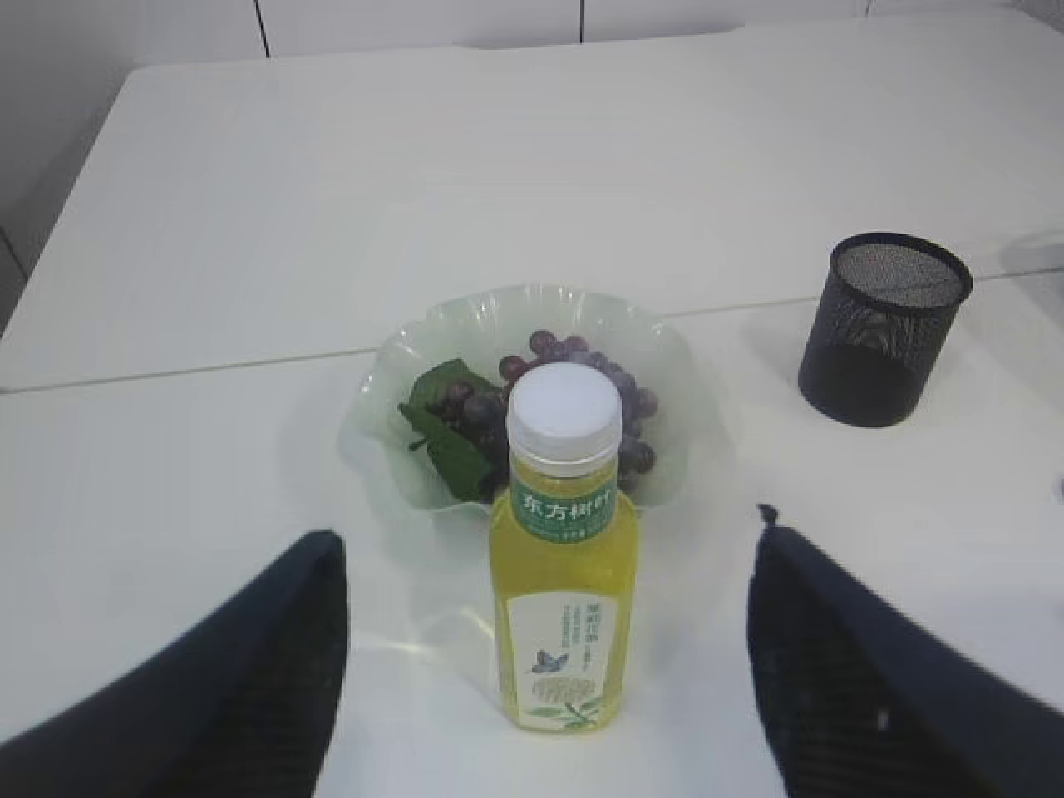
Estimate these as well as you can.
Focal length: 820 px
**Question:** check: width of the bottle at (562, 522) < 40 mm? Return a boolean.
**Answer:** false

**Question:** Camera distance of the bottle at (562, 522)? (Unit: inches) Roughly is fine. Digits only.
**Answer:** 12

